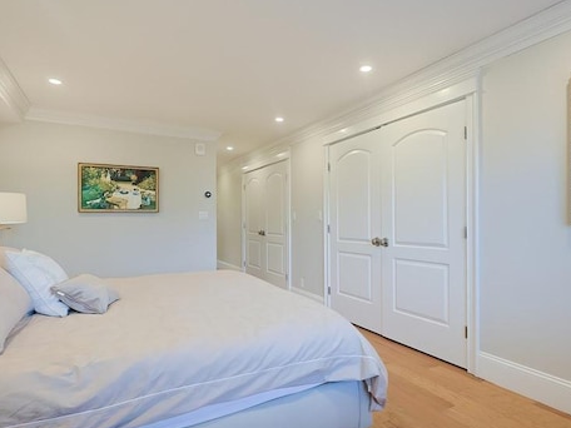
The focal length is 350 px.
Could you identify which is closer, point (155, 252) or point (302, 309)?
point (302, 309)

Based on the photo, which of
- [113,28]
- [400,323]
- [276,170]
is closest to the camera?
[113,28]

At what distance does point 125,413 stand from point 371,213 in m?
2.74

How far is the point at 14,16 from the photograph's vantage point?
2.15m

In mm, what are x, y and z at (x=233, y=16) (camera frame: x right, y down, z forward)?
(-303, -1166, 2116)

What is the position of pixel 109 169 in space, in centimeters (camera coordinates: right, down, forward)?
(-206, -52, 421)

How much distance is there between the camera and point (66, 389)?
110 cm

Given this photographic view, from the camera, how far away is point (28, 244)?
3857 mm

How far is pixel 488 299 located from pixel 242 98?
275 cm

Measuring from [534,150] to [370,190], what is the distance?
1515mm

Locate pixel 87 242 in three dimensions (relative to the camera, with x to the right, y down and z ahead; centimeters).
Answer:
(-227, 33, 409)

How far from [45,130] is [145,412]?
3.82 metres

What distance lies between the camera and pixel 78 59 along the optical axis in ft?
8.79

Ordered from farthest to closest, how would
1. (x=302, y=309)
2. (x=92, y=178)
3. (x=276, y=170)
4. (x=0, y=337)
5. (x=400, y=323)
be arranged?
1. (x=276, y=170)
2. (x=92, y=178)
3. (x=400, y=323)
4. (x=302, y=309)
5. (x=0, y=337)

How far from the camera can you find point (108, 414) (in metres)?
1.14

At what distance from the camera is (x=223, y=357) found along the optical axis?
133cm

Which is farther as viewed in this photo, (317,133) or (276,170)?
(276,170)

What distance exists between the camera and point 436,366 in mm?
2597

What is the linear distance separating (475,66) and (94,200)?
401 centimetres

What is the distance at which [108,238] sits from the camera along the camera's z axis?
4192 mm

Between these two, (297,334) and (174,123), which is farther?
(174,123)

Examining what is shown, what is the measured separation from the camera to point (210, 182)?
15.7 ft

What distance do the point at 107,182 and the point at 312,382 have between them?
144 inches
